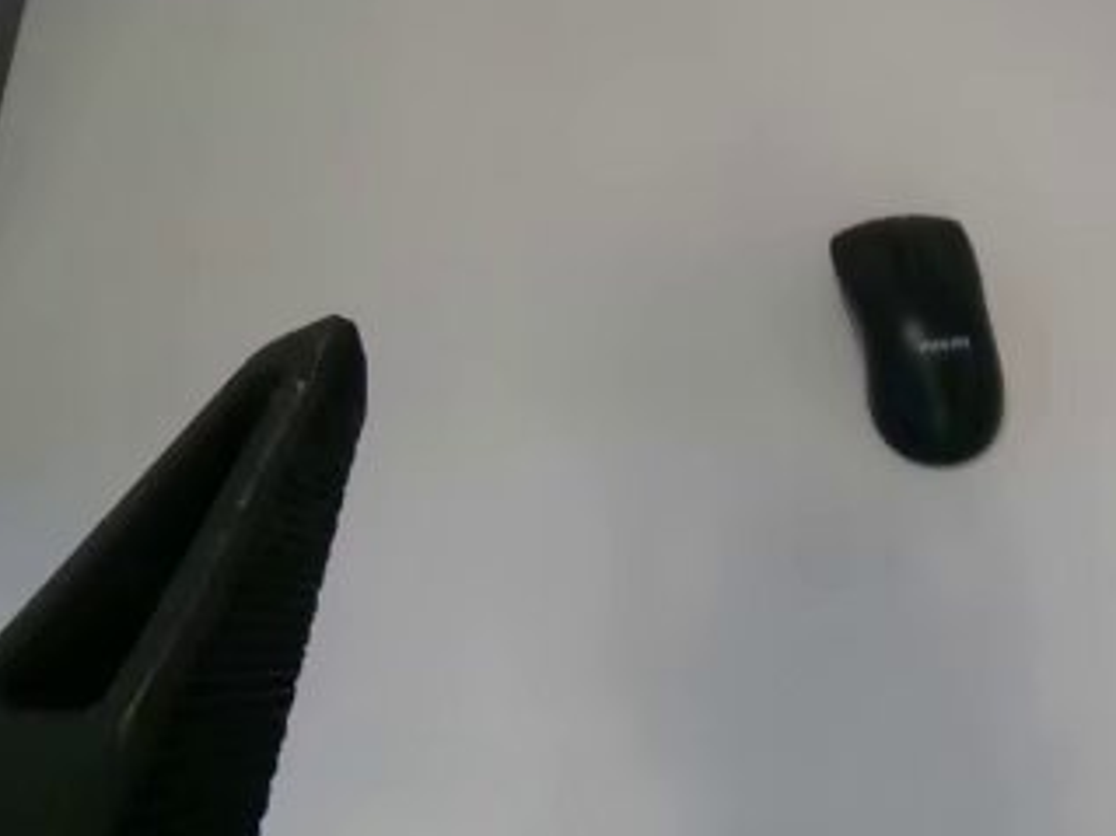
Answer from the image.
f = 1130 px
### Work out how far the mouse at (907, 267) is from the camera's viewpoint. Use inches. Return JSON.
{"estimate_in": 18.1}

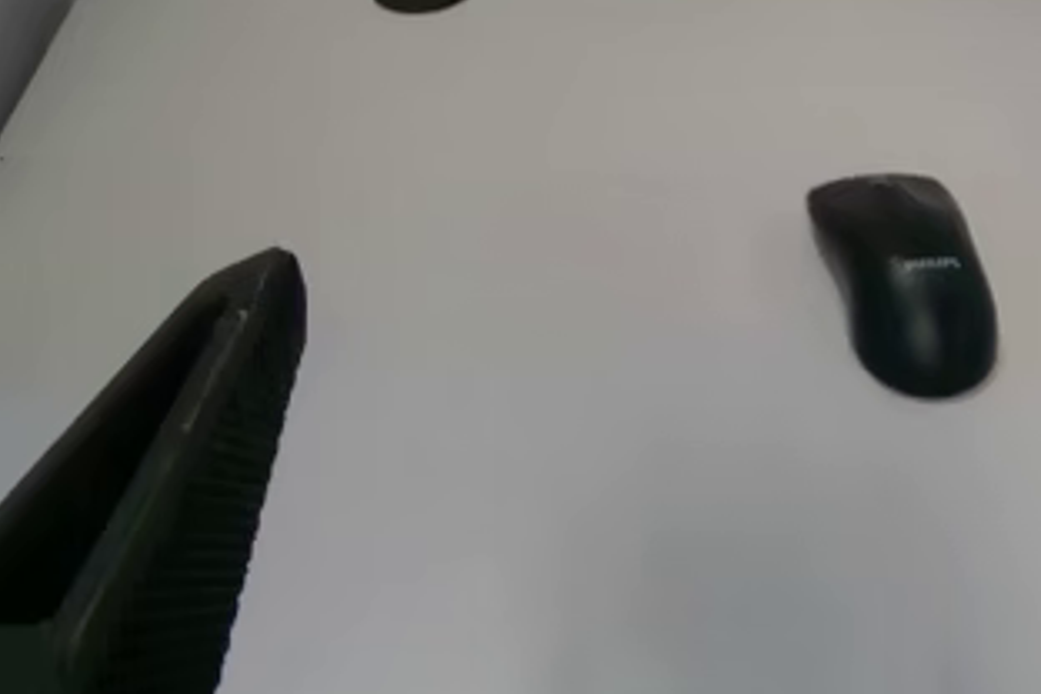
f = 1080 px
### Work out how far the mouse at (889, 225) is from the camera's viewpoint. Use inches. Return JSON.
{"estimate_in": 16.4}

